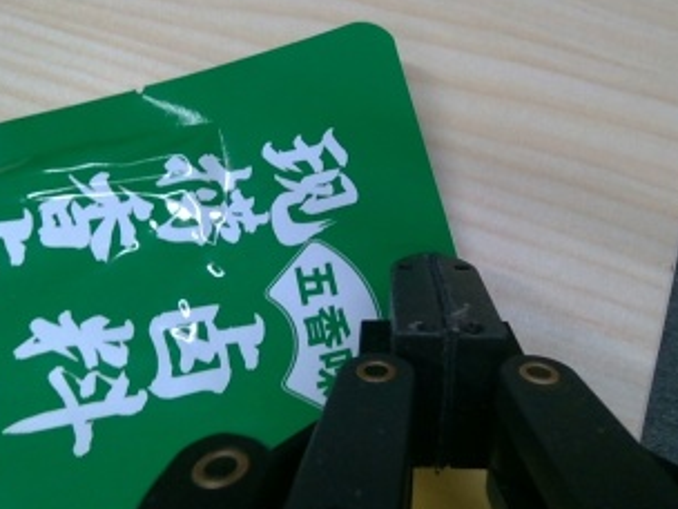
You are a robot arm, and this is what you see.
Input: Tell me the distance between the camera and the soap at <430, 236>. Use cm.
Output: not found
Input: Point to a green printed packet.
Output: <155, 313>
